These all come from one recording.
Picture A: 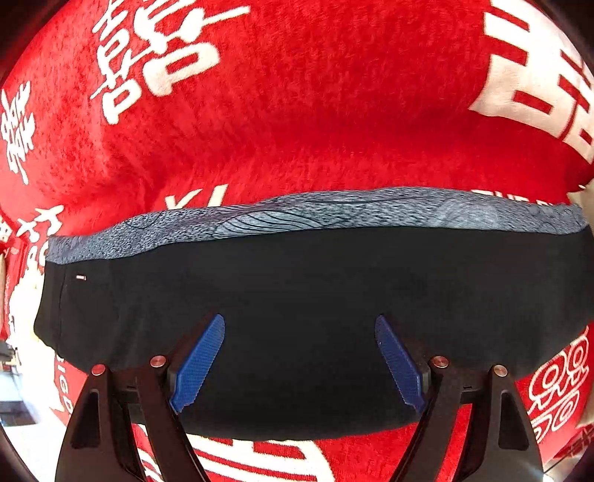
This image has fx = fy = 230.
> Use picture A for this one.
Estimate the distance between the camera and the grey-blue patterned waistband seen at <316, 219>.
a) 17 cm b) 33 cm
a
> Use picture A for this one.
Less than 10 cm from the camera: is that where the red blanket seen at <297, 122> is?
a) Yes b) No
b
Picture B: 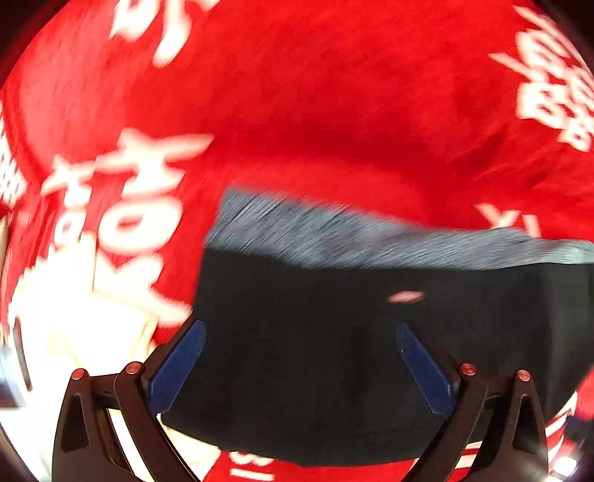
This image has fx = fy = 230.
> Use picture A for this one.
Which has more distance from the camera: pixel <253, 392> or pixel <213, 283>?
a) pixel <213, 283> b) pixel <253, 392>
a
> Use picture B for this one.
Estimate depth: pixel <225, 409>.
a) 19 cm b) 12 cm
b
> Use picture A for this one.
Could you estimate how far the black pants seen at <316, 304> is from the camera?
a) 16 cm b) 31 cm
a
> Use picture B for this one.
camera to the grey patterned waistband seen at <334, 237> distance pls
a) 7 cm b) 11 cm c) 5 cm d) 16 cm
d
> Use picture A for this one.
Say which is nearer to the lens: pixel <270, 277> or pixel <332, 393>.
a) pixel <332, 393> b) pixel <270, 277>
a
